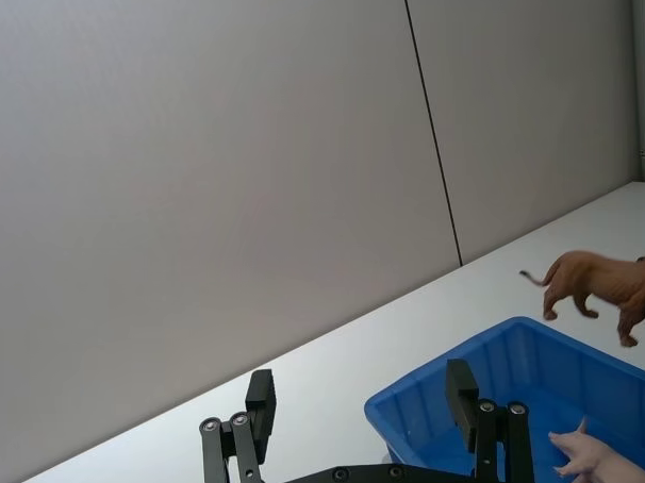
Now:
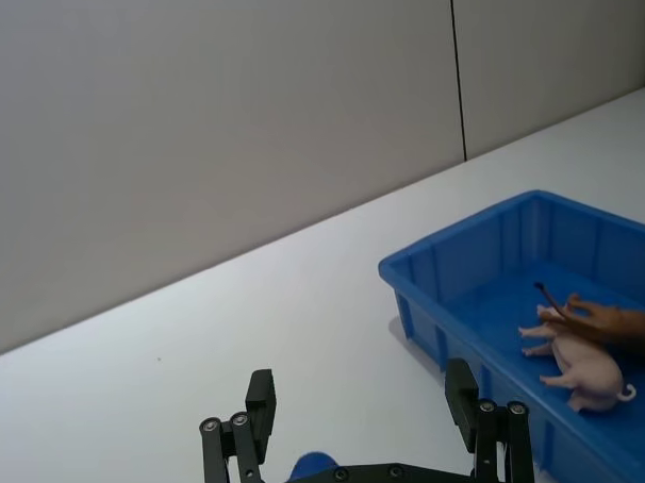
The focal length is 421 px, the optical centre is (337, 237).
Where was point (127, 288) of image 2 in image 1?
[128, 416]
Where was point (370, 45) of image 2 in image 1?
[359, 170]
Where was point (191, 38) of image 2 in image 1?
[192, 181]
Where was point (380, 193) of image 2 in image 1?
[378, 303]
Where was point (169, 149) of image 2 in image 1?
[172, 280]
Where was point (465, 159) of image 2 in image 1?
[461, 264]
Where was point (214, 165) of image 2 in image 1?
[214, 291]
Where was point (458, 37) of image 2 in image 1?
[441, 156]
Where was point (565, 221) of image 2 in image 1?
[550, 350]
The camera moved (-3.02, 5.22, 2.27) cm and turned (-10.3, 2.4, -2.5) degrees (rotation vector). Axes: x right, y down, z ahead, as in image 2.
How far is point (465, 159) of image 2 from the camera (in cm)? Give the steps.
Same point in image 1: (461, 264)
Lens distortion: small
Corrected for the turn = (461, 264) rotated by (10.3, -2.4, 2.5) degrees = (443, 193)
Disparity in y = 193 - 159 = 34 px
Pixels from centre = 193 - 237 = -44 px
Depth = (focal length × move down - pixels from centre × move ahead) / disparity = (421 × 5.22 - (-44) × 2.27) / 34 = (2197.62 - (-99.88)) / 34 = 2297.5 / 34 = 67.6 cm
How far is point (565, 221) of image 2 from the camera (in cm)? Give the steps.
Same point in image 1: (550, 350)
Lens distortion: small
Corrected for the turn = (550, 350) rotated by (10.3, -2.4, 2.5) degrees = (519, 279)
Disparity in y = 279 - 221 = 58 px
Pixels from centre = 279 - 237 = 42 px
Depth = (focal length × move down - pixels from centre × move ahead) / disparity = (421 × 5.22 - 42 × 2.27) / 58 = (2197.62 - 95.34) / 58 = 2102.28 / 58 = 36.2 cm
